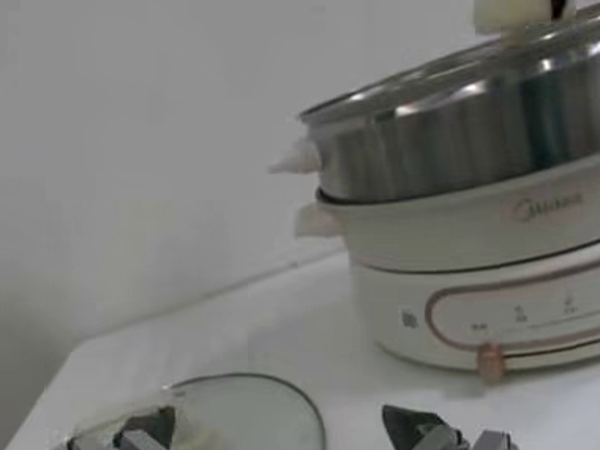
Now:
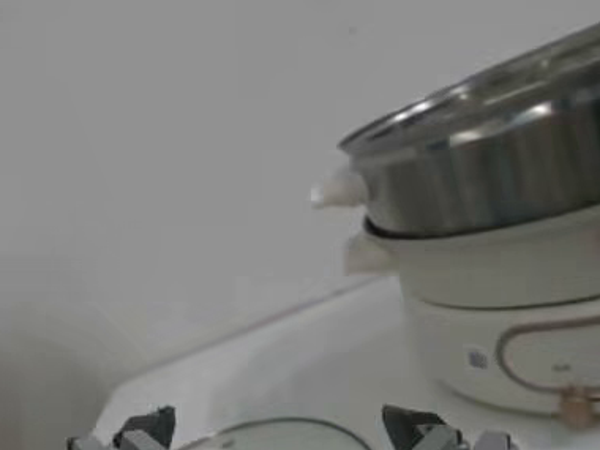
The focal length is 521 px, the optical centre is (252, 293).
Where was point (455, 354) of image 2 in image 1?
[390, 314]
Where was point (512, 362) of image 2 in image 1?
[438, 321]
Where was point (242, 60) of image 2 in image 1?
[215, 29]
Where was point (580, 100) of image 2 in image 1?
[510, 80]
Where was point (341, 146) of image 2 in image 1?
[301, 116]
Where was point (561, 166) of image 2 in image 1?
[488, 140]
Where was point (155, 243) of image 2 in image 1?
[120, 205]
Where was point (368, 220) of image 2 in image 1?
[320, 189]
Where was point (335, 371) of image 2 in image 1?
[286, 333]
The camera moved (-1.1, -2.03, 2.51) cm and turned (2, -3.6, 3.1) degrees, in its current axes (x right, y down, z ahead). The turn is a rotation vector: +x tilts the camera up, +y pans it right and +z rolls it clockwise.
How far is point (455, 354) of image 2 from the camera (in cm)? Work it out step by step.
In image 1: (390, 314)
Lens distortion: small
With the camera's turn undone = (390, 314) rotated by (-2, 3.6, -3.1) degrees = (427, 324)
Parallax in y = 324 - 354 = -30 px
Pixels from centre = 324 - 293 = 31 px
Depth = (focal length · move down - pixels from centre · move ahead) / parallax = (521 · (-2.03) - 31 · 2.51) / (-30) = (-1057.63 - 77.81) / (-30) = -1135.44 / (-30) = 37.8 cm
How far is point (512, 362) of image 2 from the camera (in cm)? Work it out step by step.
In image 1: (438, 321)
Lens distortion: small
With the camera's turn undone = (438, 321) rotated by (-2, 3.6, -3.1) degrees = (478, 329)
Parallax in x = 478 - 512 = -34 px
Pixels from centre = 478 - 252 = 226 px
Depth = (focal length · move right - pixels from centre · move ahead) / parallax = (521 · (-1.1) - 226 · 2.51) / (-34) = (-573.1 - 567.26) / (-34) = -1140.36 / (-34) = 33.5 cm
